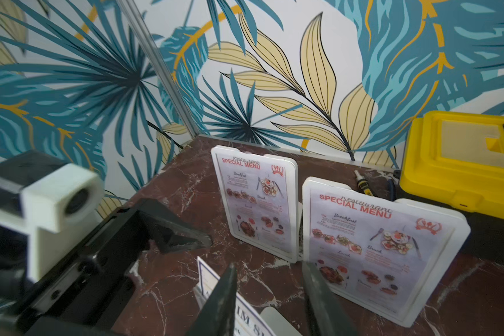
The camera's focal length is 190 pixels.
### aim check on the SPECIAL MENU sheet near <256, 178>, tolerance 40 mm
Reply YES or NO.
NO

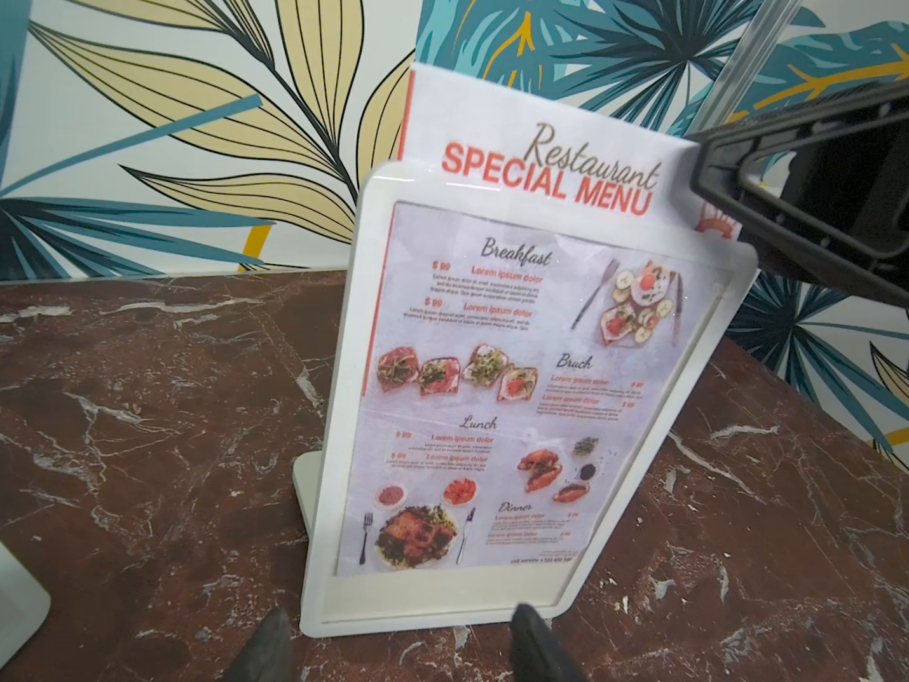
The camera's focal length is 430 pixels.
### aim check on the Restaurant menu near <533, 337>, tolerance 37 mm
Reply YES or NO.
NO

